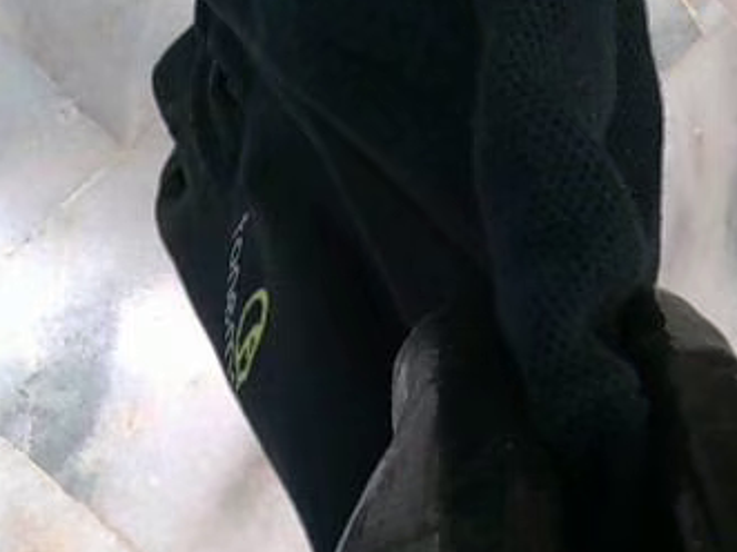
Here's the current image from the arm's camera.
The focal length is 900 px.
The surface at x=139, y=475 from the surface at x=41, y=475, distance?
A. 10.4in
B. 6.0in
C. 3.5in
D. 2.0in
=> C
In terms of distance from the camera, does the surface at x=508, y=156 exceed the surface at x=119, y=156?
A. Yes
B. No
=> B
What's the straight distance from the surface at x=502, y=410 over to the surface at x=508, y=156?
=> 0.8in
